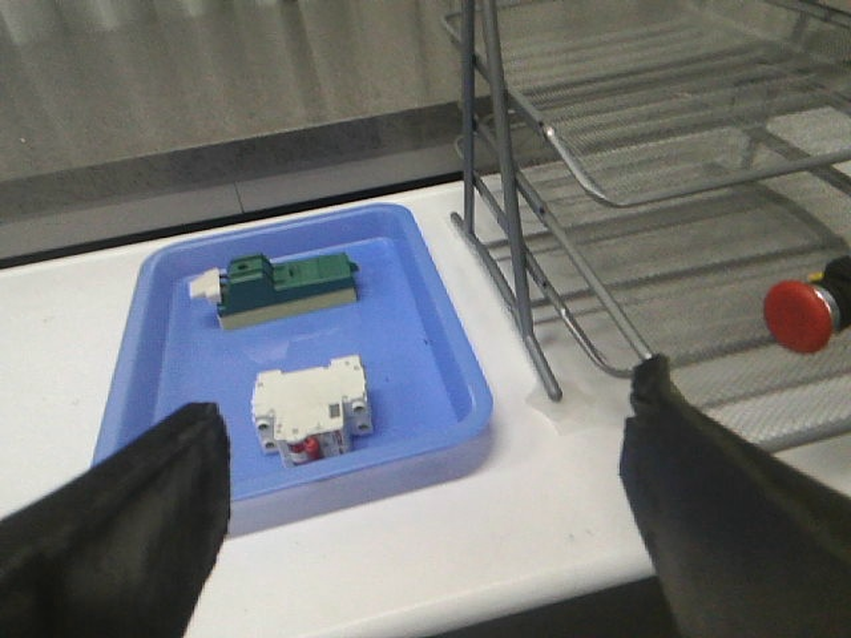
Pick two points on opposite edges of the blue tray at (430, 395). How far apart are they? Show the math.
Actual size ≈ 26.1 cm
Opposite edges: (112, 388), (459, 325)
Apparent size = √((459 - 112)² + (388 - 325)²) = 353 px
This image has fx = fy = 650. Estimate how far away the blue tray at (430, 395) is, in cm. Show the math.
Distance = focal length · actual size / apparent size = 650 · 26.1 / 353 = 48.1 cm
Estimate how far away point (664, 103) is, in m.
0.478
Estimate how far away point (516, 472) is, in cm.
41.9
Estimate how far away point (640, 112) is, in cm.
46.8
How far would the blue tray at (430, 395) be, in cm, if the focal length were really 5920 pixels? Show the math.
Distance = focal length · actual size / apparent size = 5920 · 26.1 / 353 = 437.7 cm
